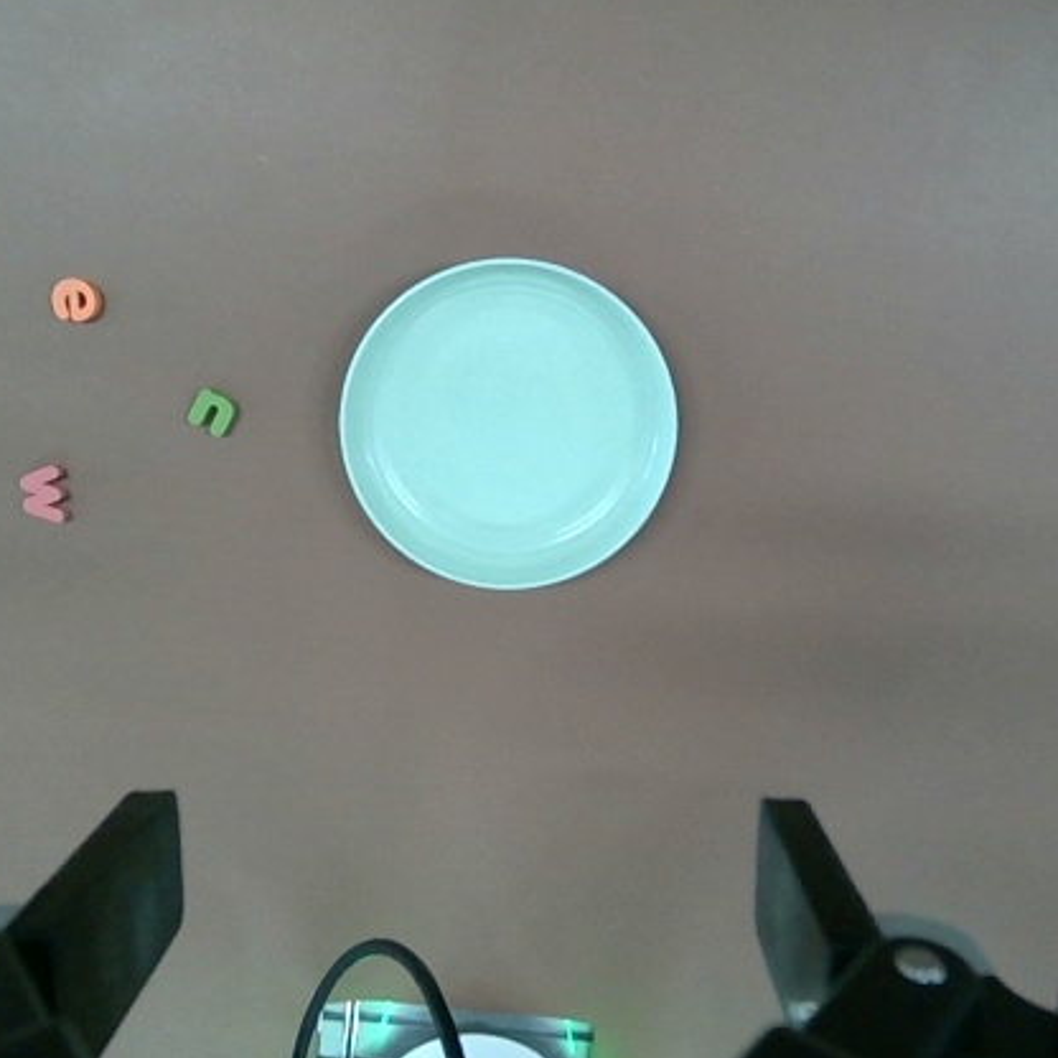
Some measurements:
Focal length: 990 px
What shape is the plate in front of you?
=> Round, like a circle
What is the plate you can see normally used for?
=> Serving or holding food
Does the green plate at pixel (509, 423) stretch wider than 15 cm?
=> yes
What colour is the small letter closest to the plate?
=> The letter closest to the plate is green.
